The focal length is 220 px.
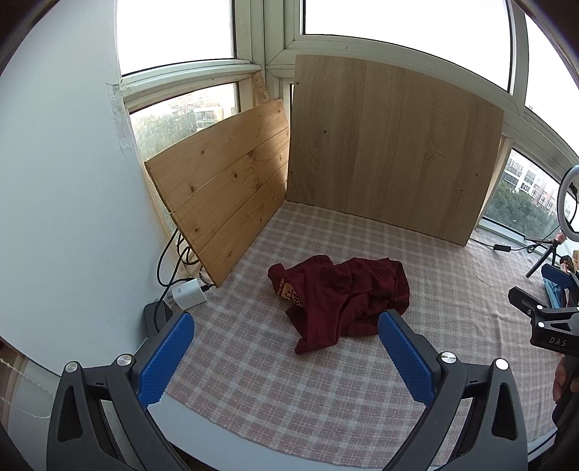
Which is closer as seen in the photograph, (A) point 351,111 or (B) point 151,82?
(B) point 151,82

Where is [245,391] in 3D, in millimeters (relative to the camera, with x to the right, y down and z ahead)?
(-61, 220, 286)

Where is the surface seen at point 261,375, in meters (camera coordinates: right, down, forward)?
(-0.037, 0.199, 0.304)

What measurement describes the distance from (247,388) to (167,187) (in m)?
0.323

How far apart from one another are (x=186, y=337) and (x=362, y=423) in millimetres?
306

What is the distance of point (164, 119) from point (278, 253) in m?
0.357

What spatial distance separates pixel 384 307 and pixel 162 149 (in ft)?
1.585

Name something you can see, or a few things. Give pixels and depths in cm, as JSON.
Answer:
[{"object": "pink checked tablecloth", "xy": [290, 391], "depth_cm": 28.6}, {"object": "power strip", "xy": [181, 294], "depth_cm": 35.2}, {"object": "crumpled dark red garment", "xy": [340, 294], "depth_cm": 35.5}]

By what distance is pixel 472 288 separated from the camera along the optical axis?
39.0 cm

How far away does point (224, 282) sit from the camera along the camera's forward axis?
426mm

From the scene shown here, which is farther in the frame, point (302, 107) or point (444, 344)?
point (302, 107)

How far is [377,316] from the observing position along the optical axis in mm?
353

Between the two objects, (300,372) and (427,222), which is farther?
(427,222)

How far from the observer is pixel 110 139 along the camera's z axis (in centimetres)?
19.3

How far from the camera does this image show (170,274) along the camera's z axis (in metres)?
0.351

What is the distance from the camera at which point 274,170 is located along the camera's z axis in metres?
0.541

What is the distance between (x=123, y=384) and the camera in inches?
1.92

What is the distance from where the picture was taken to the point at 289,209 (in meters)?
0.589
